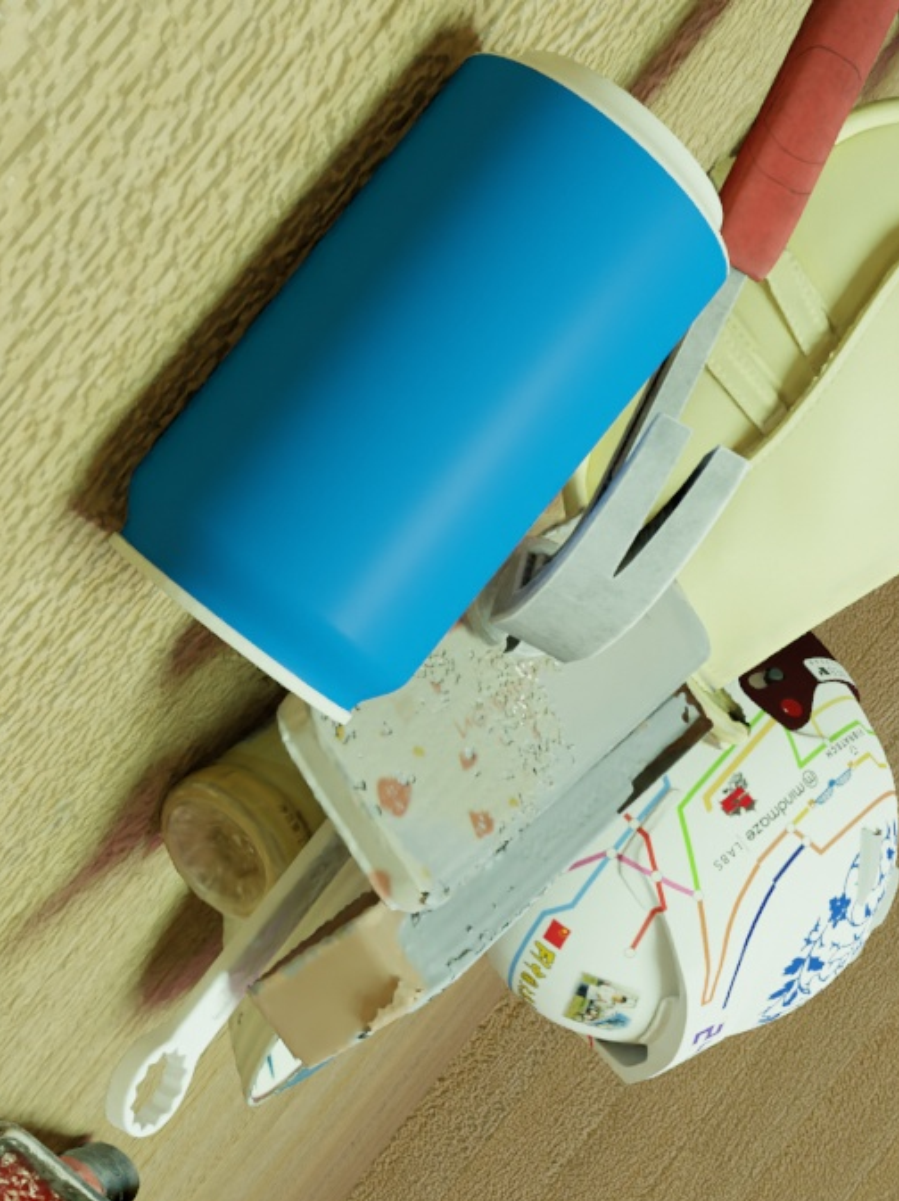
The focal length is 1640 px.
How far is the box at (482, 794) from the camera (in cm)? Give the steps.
Edge pixels: (254, 1004), (674, 584)
Actual size ~ 19.9 cm
Size in the image = sqrt((674 - 254)**2 + (1004 - 584)**2) = 594 px
Depth = focal length * actual size / size in the image = 1640 * 19.9 / 594 = 54.9 cm
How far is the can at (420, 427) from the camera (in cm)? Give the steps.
Edge pixels: (644, 110), (220, 640)
Actual size ~ 15.7 cm
Size in the image = sqrt((644 - 220)**2 + (640 - 110)**2) = 679 px
Depth = focal length * actual size / size in the image = 1640 * 15.7 / 679 = 37.9 cm
